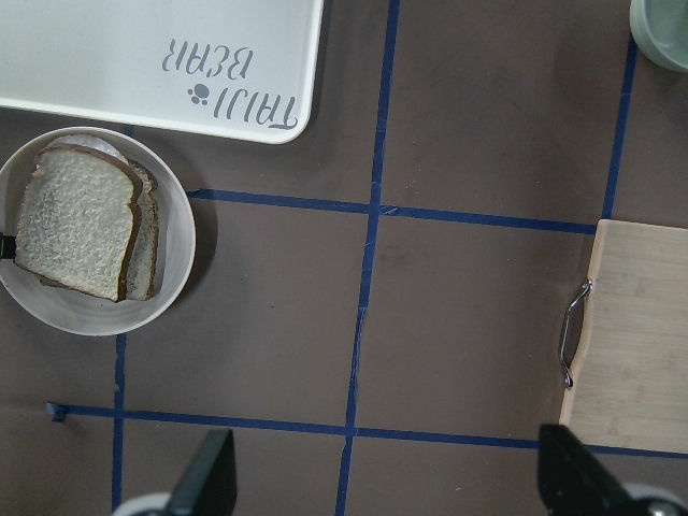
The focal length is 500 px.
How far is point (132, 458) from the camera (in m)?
0.53
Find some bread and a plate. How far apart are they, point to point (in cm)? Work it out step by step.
Bread: at (80, 214), depth ≈ 45.0 cm
Plate: at (75, 312), depth ≈ 49.8 cm
Offset in the image plane ≈ 9.9 cm
Depth offset = 49.8 - 45.0 = 4.8 cm
Distance = √(offset in the image plane² + depth offset²) = √(9.9² + 4.8²) = 11.0 cm
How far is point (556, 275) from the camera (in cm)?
51.5
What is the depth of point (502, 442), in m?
0.54
